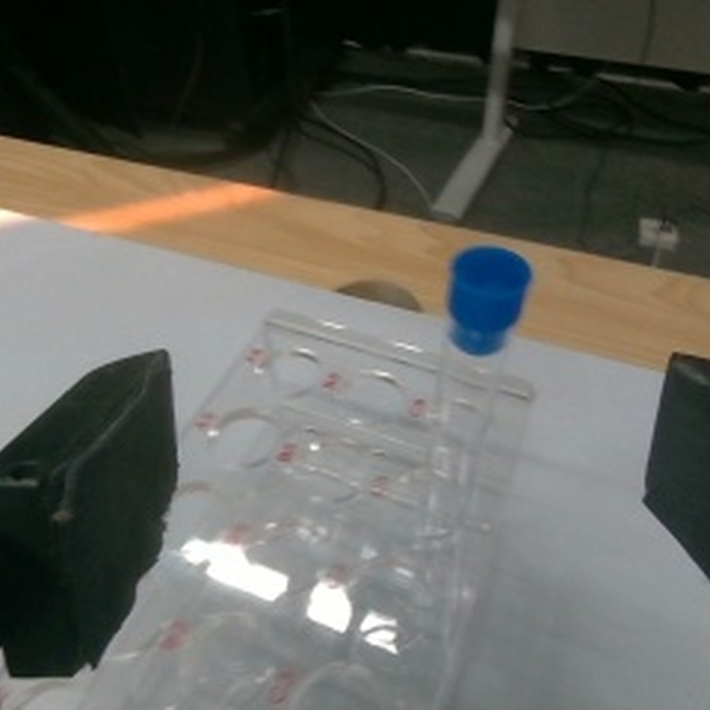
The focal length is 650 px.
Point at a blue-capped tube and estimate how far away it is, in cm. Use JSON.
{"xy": [486, 303], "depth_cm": 12.6}
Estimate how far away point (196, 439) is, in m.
0.16
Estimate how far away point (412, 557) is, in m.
0.14
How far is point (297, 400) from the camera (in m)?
0.17
